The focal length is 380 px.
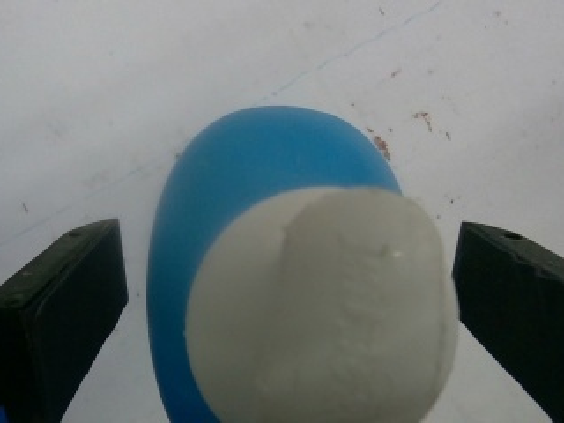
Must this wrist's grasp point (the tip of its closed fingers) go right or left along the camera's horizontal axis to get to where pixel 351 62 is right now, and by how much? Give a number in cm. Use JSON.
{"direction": "right", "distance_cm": 4.3}

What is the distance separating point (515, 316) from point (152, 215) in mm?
189

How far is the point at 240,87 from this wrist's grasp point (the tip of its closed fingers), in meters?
0.145

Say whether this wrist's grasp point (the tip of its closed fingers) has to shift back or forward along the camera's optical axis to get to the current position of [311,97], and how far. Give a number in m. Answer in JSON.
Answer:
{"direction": "forward", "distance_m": 0.123}

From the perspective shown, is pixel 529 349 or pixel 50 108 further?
pixel 50 108

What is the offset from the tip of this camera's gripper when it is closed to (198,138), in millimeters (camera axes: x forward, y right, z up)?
(101, -48, 49)

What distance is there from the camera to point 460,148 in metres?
0.253

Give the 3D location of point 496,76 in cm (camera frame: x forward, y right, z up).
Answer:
(25.7, 13.6, 8.6)

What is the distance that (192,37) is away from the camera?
0.226 meters

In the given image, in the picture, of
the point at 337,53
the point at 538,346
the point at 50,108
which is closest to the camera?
the point at 538,346

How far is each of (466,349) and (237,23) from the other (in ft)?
0.819

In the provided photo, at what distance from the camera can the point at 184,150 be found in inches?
8.76

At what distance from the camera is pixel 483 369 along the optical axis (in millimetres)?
255

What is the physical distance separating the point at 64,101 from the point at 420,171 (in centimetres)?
22.1

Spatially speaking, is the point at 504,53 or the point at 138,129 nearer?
the point at 138,129

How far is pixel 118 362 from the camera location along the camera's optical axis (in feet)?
0.717

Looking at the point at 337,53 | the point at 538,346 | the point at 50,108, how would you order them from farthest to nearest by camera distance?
the point at 337,53 → the point at 50,108 → the point at 538,346

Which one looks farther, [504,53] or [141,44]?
[504,53]

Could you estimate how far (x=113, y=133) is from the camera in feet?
0.716

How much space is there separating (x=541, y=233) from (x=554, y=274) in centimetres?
22.3

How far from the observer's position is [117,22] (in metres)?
0.219

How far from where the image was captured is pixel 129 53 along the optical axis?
8.66 inches

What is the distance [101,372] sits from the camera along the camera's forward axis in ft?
0.710

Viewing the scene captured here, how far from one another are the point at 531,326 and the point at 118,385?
0.716 feet

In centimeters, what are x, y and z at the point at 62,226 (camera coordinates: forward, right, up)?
(21.3, -12.9, -0.9)

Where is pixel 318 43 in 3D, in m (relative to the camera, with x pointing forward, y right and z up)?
(0.238, 0.022, 0.104)

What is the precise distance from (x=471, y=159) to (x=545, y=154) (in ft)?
0.167
